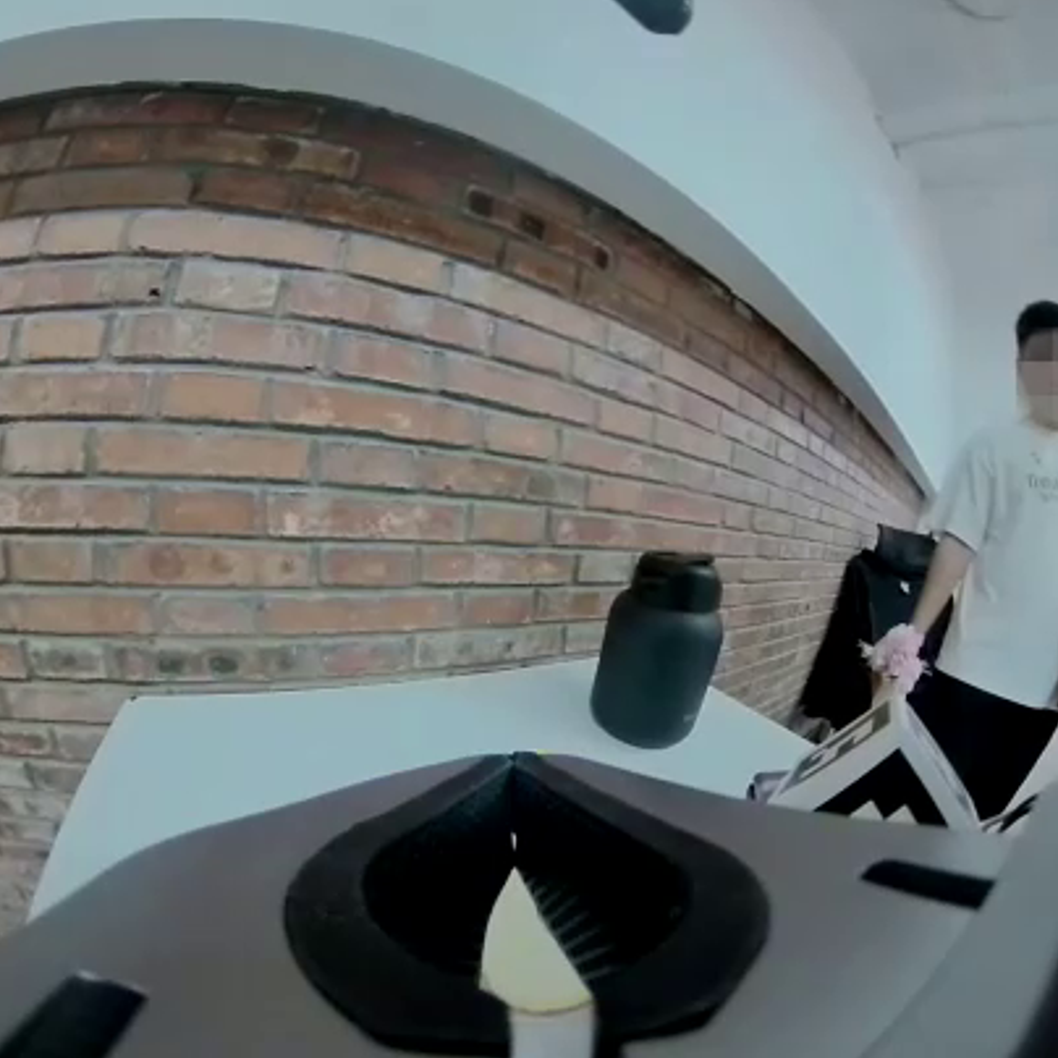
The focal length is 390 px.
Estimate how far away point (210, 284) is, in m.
0.282
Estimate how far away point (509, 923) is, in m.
0.226
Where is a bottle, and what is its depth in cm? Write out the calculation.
Position in the image: (663, 635)
Edge pixels: (606, 636), (716, 660)
Size in the image = sqrt((716 - 606)**2 + (660 - 636)**2) = 113 px
Real size ~ 12.6 cm
Distance from the camera = focal length * real size / size in the image = 390 * 12.6 / 113 = 43.5 cm
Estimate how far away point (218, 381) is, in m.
0.317
